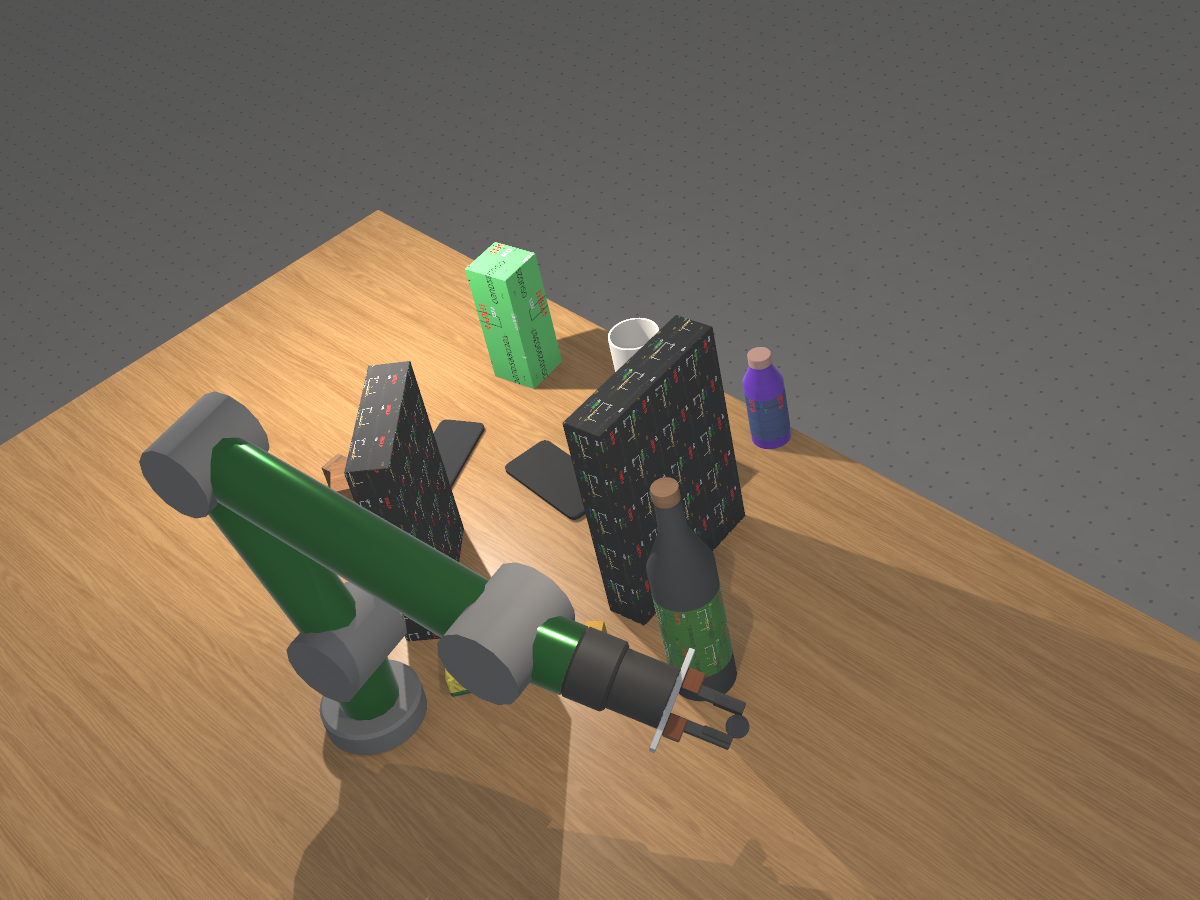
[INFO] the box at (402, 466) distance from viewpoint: 2.02 m
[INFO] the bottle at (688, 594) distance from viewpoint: 1.89 m
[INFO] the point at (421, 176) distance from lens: 4.17 m
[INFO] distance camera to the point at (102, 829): 2.02 m
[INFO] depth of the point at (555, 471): 2.33 m
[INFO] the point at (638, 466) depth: 1.99 m
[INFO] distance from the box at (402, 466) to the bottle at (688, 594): 0.38 m
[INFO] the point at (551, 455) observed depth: 2.36 m
